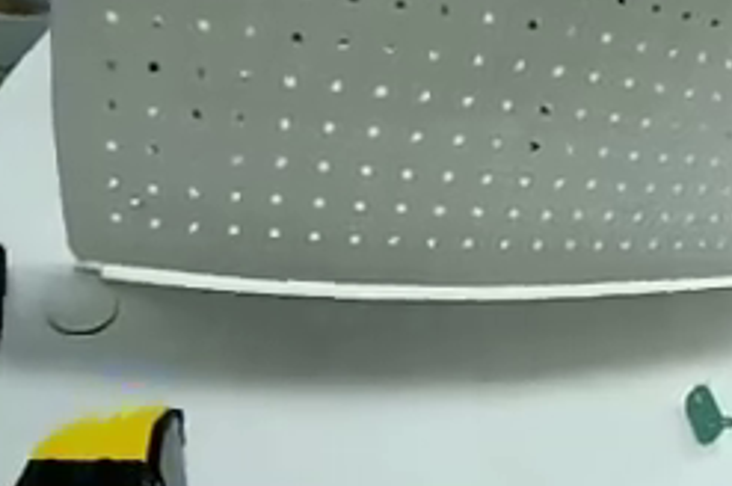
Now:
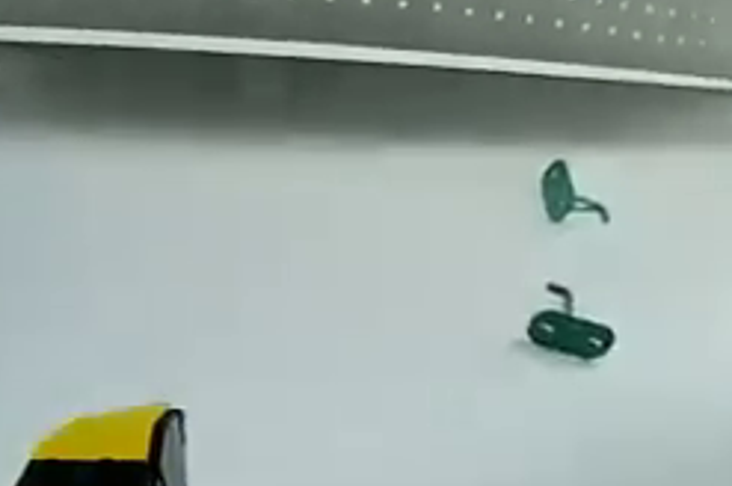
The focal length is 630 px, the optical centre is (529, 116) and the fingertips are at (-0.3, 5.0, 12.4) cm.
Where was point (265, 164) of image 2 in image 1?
[416, 419]
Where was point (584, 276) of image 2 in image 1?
out of view
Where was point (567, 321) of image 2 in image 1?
out of view
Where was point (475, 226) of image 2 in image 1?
[624, 458]
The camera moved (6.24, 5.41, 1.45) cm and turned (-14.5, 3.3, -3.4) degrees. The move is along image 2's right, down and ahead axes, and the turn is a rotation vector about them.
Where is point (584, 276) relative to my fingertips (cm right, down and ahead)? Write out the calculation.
In image 1: out of view, so can't triangulate
Estimated depth ≈ 36.0 cm
Right of the camera ≈ 3.3 cm
Down from the camera ≈ 9.4 cm
From the fingertips = (right, down, depth) - fingertips = (3.3, 9.4, 36.0) - (-0.3, 5.0, 12.4) = (3.6, 4.4, 23.6) cm
Is that point where the fingertips would close? no
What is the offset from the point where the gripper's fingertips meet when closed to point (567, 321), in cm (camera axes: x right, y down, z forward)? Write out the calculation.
In image 1: out of view, so can't triangulate
Estimated depth ≈ 30.3 cm
Right of the camera ≈ 1.9 cm
Down from the camera ≈ 10.2 cm
From the fingertips = (right, down, depth) - fingertips = (1.9, 10.2, 30.3) - (-0.3, 5.0, 12.4) = (2.2, 5.2, 17.9) cm
Is that point where the fingertips would close? no
